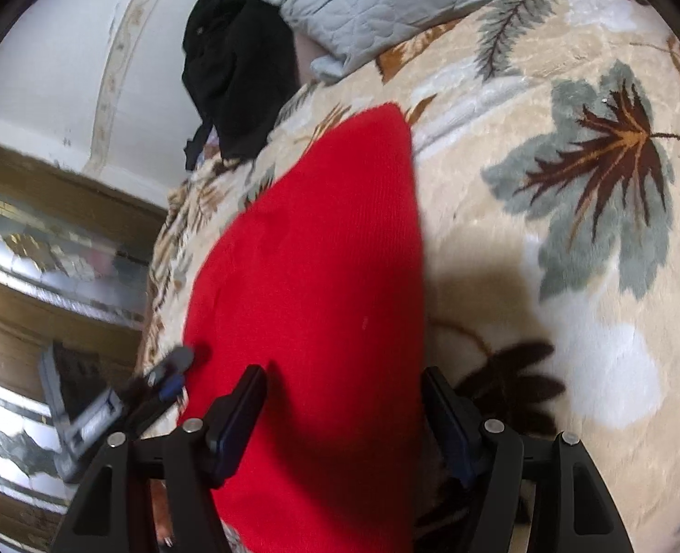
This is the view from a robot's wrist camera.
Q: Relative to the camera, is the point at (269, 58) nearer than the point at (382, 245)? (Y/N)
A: N.
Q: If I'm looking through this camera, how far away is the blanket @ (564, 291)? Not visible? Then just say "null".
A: 0.098 m.
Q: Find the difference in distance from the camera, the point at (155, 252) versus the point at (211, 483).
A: 0.669 m.
